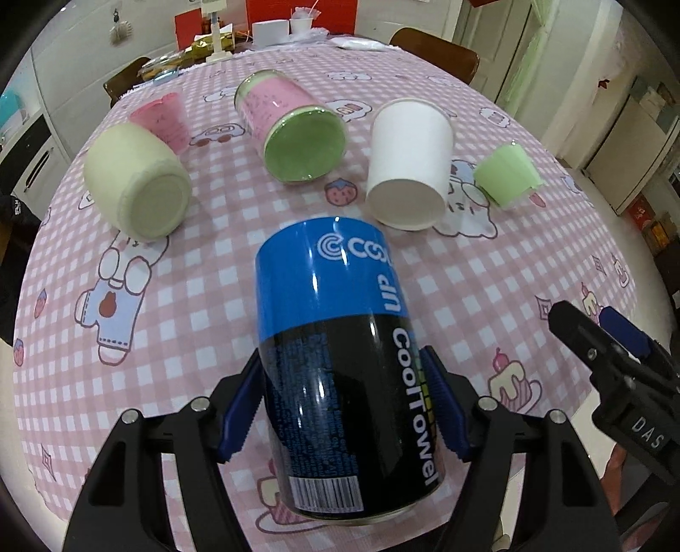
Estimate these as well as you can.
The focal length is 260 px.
1. Are the camera and the point at [159, 299] separated by more than 0.2 m?
A: No
B: Yes
A: No
2. Does the point at [208, 297] or the point at [172, 366] sit farther from the camera?
A: the point at [208, 297]
B: the point at [172, 366]
A: the point at [208, 297]
3. Find the real distance, not the image one, between the point at [159, 299] and the point at [172, 366].
A: 0.049 m
B: 0.082 m
A: 0.049 m
4. In this picture, how far from the camera is the point at [160, 244]?
A: 0.448 m
B: 0.272 m
C: 0.165 m
C: 0.165 m
5. Identify the one closer to the camera: the point at [175, 349] or the point at [322, 328].
A: the point at [322, 328]
B: the point at [175, 349]
A: the point at [322, 328]
6. depth from camera for the point at [409, 171]
A: 0.047 m
B: 0.081 m
C: 0.142 m
D: 0.027 m
C: 0.142 m
7. Using depth, how far is the point at [175, 349] from the point at [208, 297]?
A: 0.068 m
B: 0.024 m
C: 0.040 m
C: 0.040 m
8. Please compute the straight-line distance between the point at [160, 244] and the point at [409, 171].
A: 0.186 m
B: 0.370 m
A: 0.186 m
